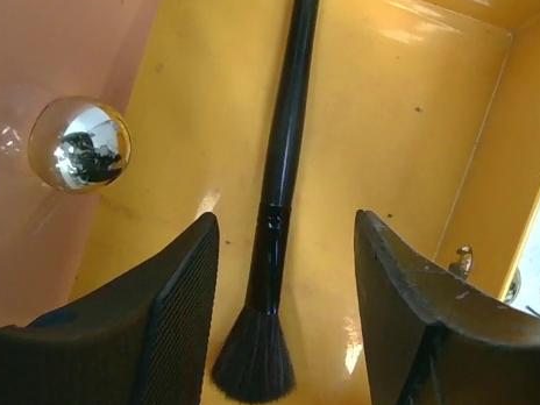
Which one's further back, the black brush located at (251, 374) or the chrome ball located at (80, 137)?
(A) the black brush
(B) the chrome ball
Answer:
A
